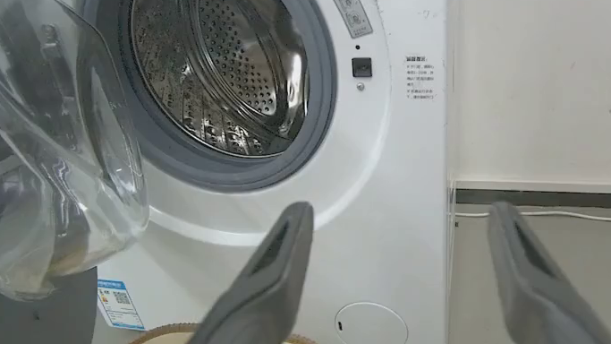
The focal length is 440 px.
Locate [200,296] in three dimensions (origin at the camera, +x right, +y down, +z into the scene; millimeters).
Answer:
(-165, 199, 735)

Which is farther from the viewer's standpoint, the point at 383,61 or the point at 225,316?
the point at 383,61

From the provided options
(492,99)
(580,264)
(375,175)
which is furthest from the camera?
(492,99)

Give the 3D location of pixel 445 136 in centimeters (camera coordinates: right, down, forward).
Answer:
(15.5, -4.0, 47.3)

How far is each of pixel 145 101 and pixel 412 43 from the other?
416 millimetres

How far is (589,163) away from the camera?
0.93 metres

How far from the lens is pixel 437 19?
43.0cm

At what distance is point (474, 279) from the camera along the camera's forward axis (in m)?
0.84

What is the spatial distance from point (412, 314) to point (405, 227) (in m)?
0.15

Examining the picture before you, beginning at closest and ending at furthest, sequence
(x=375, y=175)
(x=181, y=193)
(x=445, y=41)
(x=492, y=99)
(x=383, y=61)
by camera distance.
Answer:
1. (x=445, y=41)
2. (x=383, y=61)
3. (x=375, y=175)
4. (x=181, y=193)
5. (x=492, y=99)

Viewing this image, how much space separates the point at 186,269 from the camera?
0.72 metres

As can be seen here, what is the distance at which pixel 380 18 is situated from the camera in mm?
466

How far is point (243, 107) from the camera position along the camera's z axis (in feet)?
3.29

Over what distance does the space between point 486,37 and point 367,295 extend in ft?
2.05

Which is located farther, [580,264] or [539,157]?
[539,157]

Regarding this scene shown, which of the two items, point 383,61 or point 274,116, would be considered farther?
point 274,116

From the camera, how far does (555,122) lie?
92.5 cm

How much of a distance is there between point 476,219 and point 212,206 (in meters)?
0.66

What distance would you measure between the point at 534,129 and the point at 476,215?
0.25 metres

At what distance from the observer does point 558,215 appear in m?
0.99

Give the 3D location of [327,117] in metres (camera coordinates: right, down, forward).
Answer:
(0.028, -0.066, 0.544)

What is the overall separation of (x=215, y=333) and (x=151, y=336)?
642 mm

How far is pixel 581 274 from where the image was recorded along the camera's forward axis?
31.16 inches
